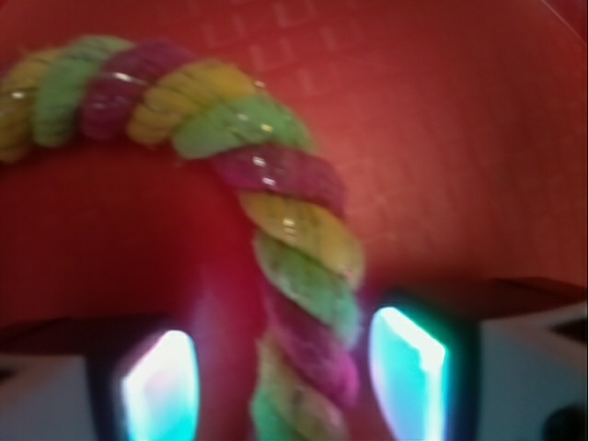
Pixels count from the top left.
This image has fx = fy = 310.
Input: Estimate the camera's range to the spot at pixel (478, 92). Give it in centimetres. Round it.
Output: About 6 centimetres.
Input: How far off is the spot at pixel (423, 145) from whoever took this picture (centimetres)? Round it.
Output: About 6 centimetres.
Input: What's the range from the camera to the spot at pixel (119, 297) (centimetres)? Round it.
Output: About 6 centimetres.
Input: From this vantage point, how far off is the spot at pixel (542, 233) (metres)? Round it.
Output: About 0.07 metres.
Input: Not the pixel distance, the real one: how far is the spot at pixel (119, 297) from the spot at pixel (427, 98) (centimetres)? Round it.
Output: About 8 centimetres.
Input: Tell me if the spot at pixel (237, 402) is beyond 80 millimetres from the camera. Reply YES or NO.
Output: NO.
